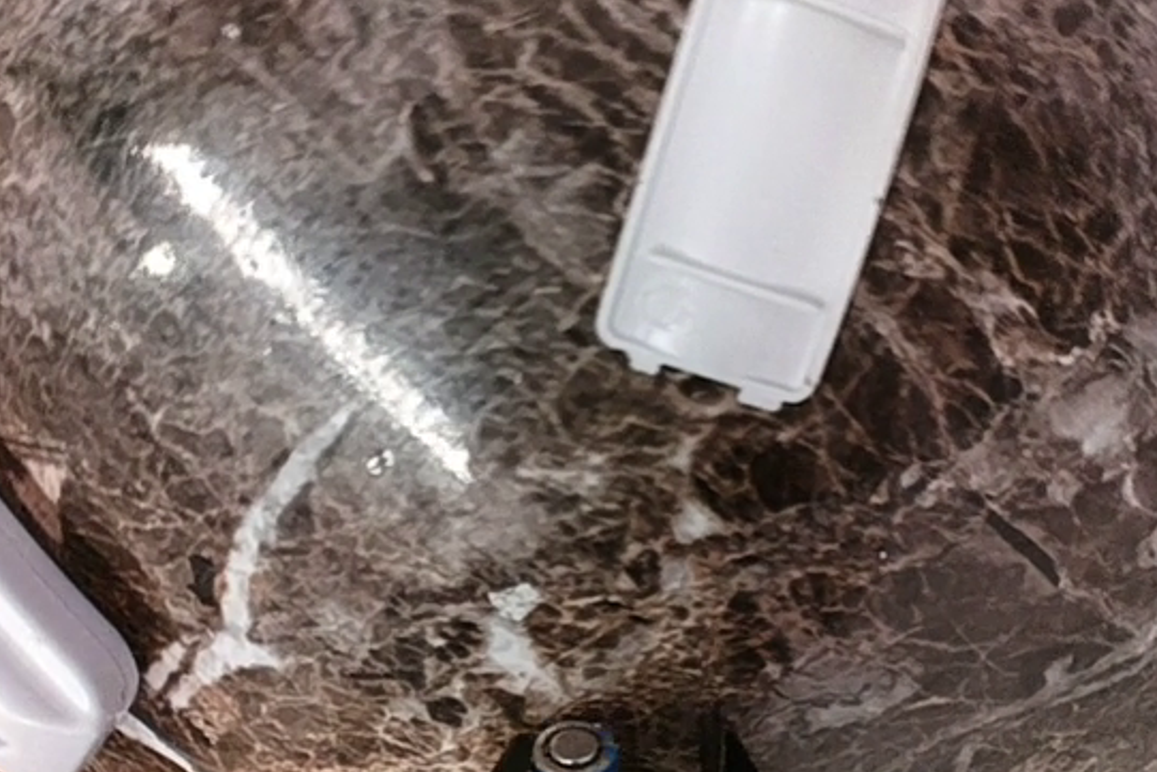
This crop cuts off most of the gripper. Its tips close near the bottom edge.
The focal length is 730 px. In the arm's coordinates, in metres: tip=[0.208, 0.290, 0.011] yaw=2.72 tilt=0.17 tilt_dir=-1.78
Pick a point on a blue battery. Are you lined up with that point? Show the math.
Blue battery: at (576, 753)
Spot straight below the gripper: (622, 762)
Gap right in the image ~ -0.005 m
Gap up in the image ~ 0.010 m
Image right, in the arm's axes = (cos(yaw), sin(yaw)) = (cos(2.72), sin(2.72)) = (-0.912, 0.409)
Image up, in the arm's axes = (-sin(yaw), cos(yaw)) = (-0.409, -0.912)
Move = gap right * image right + gap up * image up = -0.005 * (-0.912, 0.409) + 0.010 * (-0.409, -0.912) = (0.000, -0.011) m
New position = tip + move = (0.208, 0.290) + (0.000, -0.011) = (0.208, 0.279) m
Distance to move = sqrt(0.000**2 + (-0.011)**2) = 0.011 m
Lined up (within 0.02 m)? 0.011 < 0.02, so yes
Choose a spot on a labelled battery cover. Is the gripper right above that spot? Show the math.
Labelled battery cover: at (803, 52)
Spot straight below the gripper: (622, 762)
Gap right in the image ~ 0.020 m
Gap up in the image ~ 0.090 m
Image right, in the arm's axes = (cos(yaw), sin(yaw)) = (cos(2.72), sin(2.72)) = (-0.912, 0.409)
Image up, in the arm's axes = (-sin(yaw), cos(yaw)) = (-0.409, -0.912)
Move = gap right * image right + gap up * image up = 0.020 * (-0.912, 0.409) + 0.090 * (-0.409, -0.912) = (-0.055, -0.074) m
New position = tip + move = (0.208, 0.290) + (-0.055, -0.074) = (0.153, 0.216) m
Distance to move = sqrt((-0.055)**2 + (-0.074)**2) = 0.092 m
Lined up (within 0.02 m)? 0.092 >= 0.02, so no
